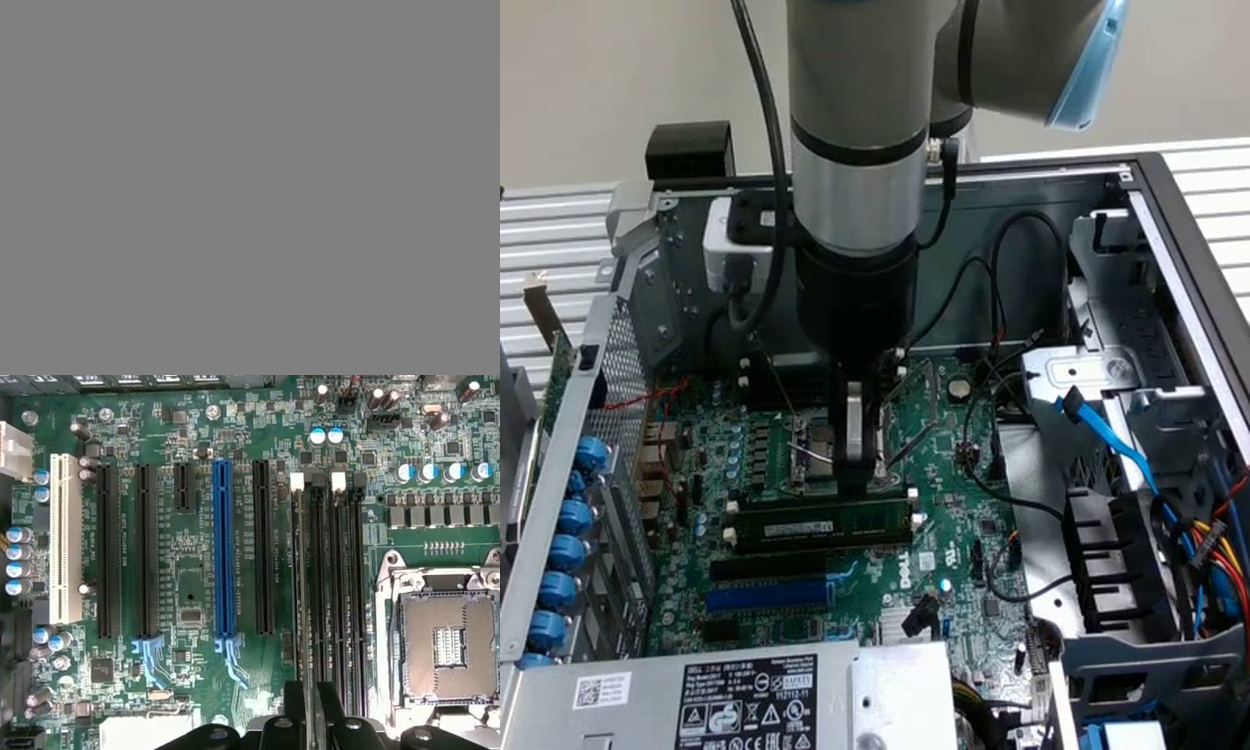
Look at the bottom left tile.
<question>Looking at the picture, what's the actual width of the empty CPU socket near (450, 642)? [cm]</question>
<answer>4.6 cm</answer>
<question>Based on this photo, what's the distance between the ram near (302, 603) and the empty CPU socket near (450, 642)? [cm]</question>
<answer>8.1 cm</answer>
